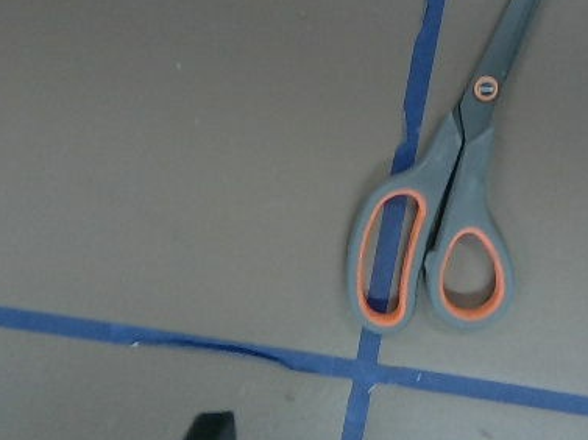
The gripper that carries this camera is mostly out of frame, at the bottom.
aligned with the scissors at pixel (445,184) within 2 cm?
no
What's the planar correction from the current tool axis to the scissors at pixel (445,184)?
right: 0.008 m and up: 0.030 m
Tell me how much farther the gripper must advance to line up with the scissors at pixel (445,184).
0.166 m
